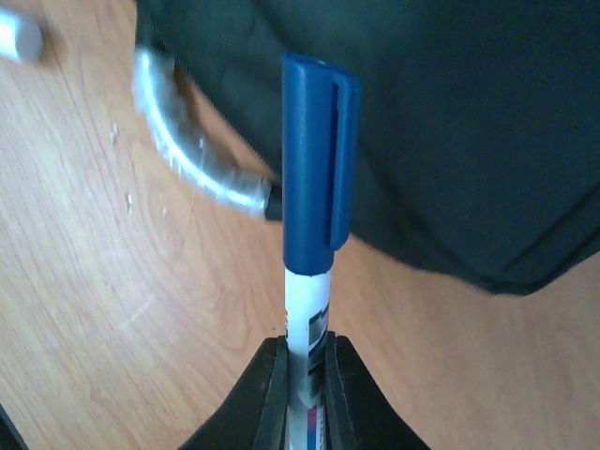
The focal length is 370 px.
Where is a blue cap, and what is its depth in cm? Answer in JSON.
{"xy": [322, 94], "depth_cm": 6.1}
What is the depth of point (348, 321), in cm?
21.4
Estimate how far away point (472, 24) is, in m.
0.139
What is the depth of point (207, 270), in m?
0.205
